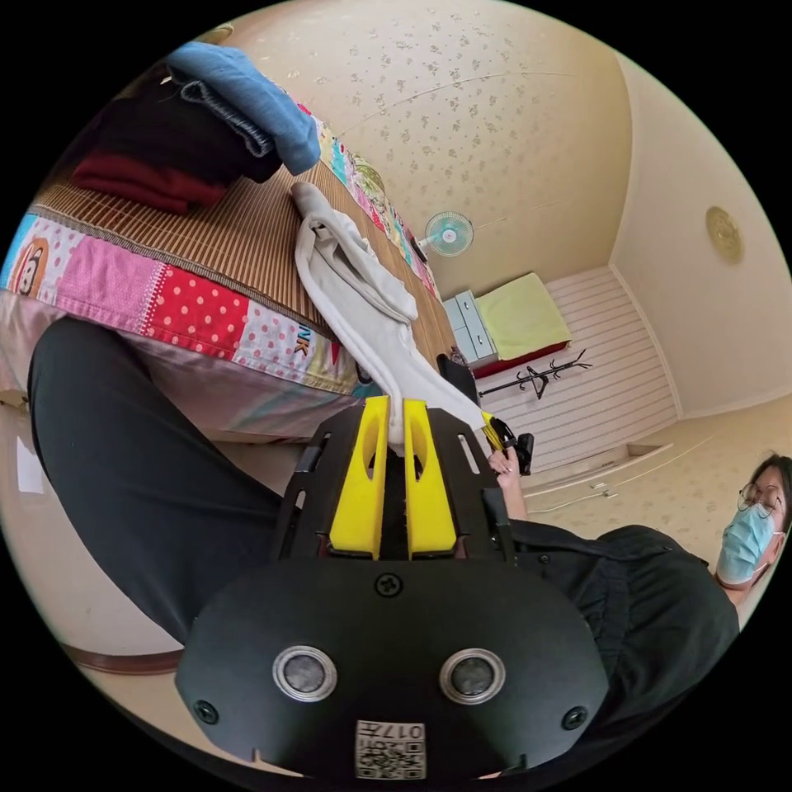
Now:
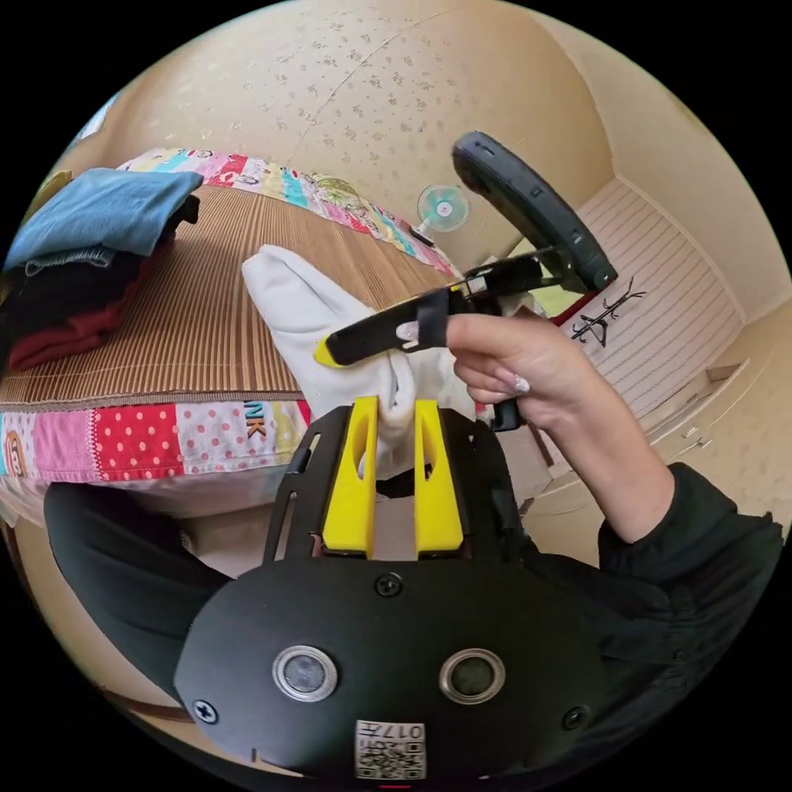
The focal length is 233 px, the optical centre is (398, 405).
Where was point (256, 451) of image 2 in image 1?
[295, 365]
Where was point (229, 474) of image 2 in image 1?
[263, 377]
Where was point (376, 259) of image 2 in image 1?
[386, 257]
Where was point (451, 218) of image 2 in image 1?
[451, 245]
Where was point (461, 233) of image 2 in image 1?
[453, 261]
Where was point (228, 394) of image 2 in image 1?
[290, 312]
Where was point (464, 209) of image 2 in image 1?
[466, 242]
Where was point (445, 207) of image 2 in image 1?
[450, 235]
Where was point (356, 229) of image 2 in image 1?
[375, 223]
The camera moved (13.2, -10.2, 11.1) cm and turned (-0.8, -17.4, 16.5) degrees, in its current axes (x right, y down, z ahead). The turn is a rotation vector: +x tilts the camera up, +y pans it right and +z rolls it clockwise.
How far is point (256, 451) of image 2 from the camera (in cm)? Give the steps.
Match in image 1: (295, 365)
Lens distortion: too large to triangulate
Estimated depth ~ 29.7 cm
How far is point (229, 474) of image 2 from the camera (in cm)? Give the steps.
Match in image 1: (263, 377)
Lens distortion: too large to triangulate
Estimated depth ~ 27.7 cm
